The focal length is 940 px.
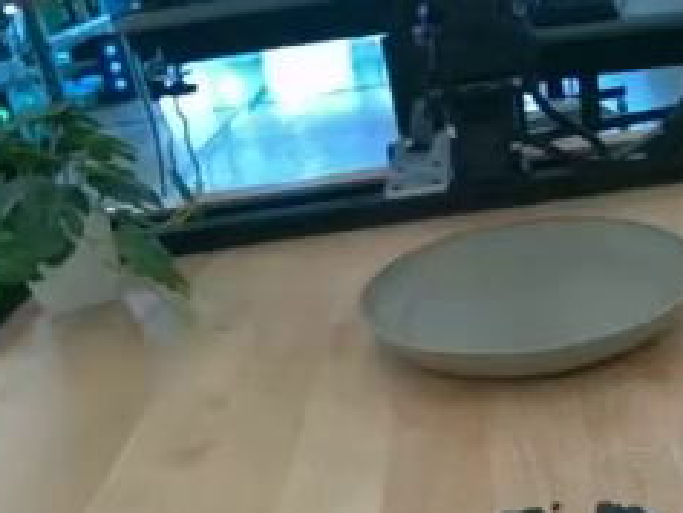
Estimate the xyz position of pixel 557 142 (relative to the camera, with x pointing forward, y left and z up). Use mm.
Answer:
(732, -171, 89)

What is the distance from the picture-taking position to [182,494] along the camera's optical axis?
16.46 inches

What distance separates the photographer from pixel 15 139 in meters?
0.65

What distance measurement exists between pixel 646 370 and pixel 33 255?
15.22 inches

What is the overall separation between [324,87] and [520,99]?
8.189 ft

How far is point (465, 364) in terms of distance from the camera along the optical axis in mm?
447

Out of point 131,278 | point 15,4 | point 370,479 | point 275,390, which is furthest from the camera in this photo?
point 15,4

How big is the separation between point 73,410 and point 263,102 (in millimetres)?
2744

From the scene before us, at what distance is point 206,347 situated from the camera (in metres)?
0.56

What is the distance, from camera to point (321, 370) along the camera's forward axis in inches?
19.79

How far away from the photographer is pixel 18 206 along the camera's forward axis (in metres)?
0.62

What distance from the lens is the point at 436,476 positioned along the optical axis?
0.39 metres

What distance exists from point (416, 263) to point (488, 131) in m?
0.18

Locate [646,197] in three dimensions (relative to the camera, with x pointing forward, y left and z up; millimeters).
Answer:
(654, -219, 43)

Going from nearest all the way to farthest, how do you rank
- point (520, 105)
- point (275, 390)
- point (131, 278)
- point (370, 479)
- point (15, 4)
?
point (370, 479) < point (275, 390) < point (131, 278) < point (520, 105) < point (15, 4)

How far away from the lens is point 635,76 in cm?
106.5

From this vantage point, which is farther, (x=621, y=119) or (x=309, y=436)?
(x=621, y=119)

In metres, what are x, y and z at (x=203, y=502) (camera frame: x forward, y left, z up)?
(0.409, 0.059, -0.108)

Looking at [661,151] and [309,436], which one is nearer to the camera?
[309,436]

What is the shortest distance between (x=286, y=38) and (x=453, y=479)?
31.97 inches

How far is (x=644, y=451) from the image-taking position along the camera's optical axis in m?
0.37

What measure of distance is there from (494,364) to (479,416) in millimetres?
28

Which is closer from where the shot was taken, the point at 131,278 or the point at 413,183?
the point at 131,278
